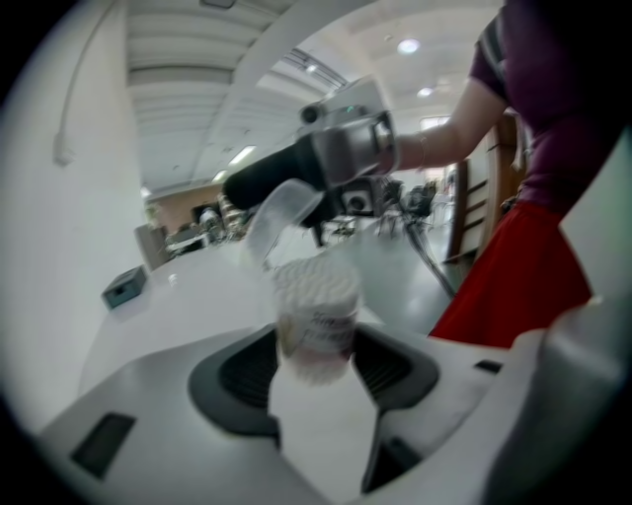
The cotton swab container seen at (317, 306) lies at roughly 7.8 cm from the camera.
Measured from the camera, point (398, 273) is 178.7 cm away.
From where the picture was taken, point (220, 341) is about 7.1 cm away.
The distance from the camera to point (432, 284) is 146.6 cm.
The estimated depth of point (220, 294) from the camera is 34.2 cm.
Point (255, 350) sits 7.7 cm from the camera.
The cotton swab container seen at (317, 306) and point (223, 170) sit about 508.8 cm from each other.
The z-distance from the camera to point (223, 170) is 365.0 cm.
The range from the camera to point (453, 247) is 158.7 cm.
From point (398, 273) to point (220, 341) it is 207.9 cm.
